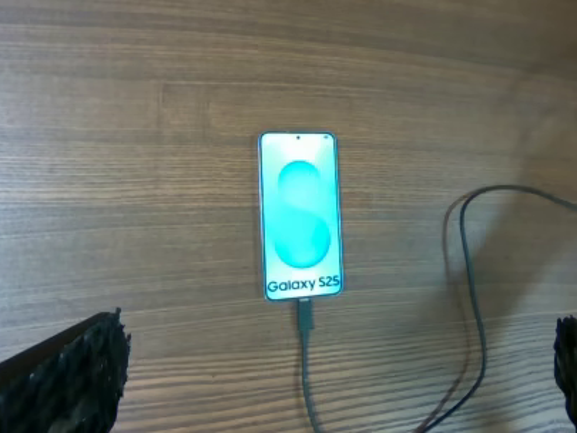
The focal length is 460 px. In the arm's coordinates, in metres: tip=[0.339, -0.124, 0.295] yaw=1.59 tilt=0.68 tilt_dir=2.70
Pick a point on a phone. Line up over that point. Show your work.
Phone: at (299, 175)
Spot straight below the gripper: (220, 267)
Error right in the image ≈ 0.064 m
Error up in the image ≈ 0.080 m
Image right, in the arm's axes = (cos(yaw), sin(yaw)) = (cos(1.59), sin(1.59)) = (-0.019, 1.000)
Image up, in the arm's axes = (-sin(yaw), cos(yaw)) = (-1.000, -0.019)
Move = error right × image right + error up × image up = 0.064 × (-0.019, 1.000) + 0.080 × (-1.000, -0.019) = (-0.081, 0.062) m
Target = tip + move = (0.339, -0.124) + (-0.081, 0.062) = (0.258, -0.062) m
Length of the move = √((-0.081)² + 0.062²) = 0.102 m
Already lined up (within 0.02 m)? 0.102 ≥ 0.02, so no
